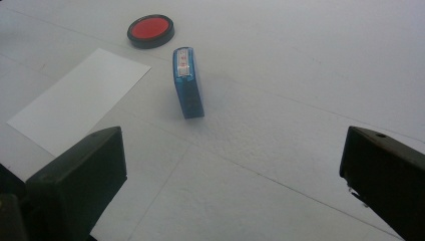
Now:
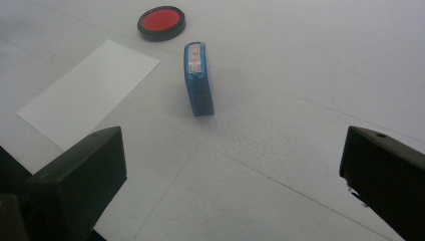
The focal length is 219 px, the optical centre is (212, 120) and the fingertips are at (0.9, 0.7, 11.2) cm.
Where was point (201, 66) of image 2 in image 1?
[189, 70]
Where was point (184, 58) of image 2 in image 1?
[173, 63]
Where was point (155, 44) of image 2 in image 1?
[145, 51]
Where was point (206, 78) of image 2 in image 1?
[195, 81]
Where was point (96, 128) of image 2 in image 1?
[90, 131]
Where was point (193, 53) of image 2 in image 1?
[182, 58]
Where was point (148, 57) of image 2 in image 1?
[139, 64]
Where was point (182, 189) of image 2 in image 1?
[175, 189]
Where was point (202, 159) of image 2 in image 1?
[194, 159]
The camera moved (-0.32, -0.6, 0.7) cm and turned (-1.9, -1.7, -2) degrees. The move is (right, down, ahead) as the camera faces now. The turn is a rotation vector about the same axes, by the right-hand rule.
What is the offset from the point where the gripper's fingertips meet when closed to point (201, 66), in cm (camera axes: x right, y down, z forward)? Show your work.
Match in image 1: (189, 70)
Lens distortion: small
With the camera's turn undone = (189, 70) rotated by (1.9, 1.7, 2) degrees = (197, 62)
Parallax in x = 197 - 201 = -4 px, too small to triangulate
Estimated depth ~ 18.3 cm
Right of the camera = (x - centre x) * depth / focal length = (201 - 212) * 18.3 / 219 = -0.9 cm
Down from the camera = (y - centre y) * depth / focal length = (66 - 120) * 18.3 / 219 = -4.5 cm
Offset = (right, down, depth) - fingertips = (-0.9, -4.5, 18.3) - (0.9, 0.7, 11.2) = (-1.8, -5.2, 7.1) cm
Between the fingers? no
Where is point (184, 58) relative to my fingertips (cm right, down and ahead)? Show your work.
Match in image 1: (173, 63)
Lens distortion: small
With the camera's turn undone = (173, 63) rotated by (1.9, 1.7, 2) degrees = (181, 54)
Parallax in y = 54 - 58 = -4 px, too small to triangulate
Estimated depth ~ 19.0 cm
Right of the camera = (x - centre x) * depth / focal length = (184 - 212) * 19.0 / 219 = -2.4 cm
Down from the camera = (y - centre y) * depth / focal length = (58 - 120) * 19.0 / 219 = -5.4 cm
Offset = (right, down, depth) - fingertips = (-2.4, -5.4, 19.0) - (0.9, 0.7, 11.2) = (-3.3, -6.1, 7.8) cm
Between the fingers? no
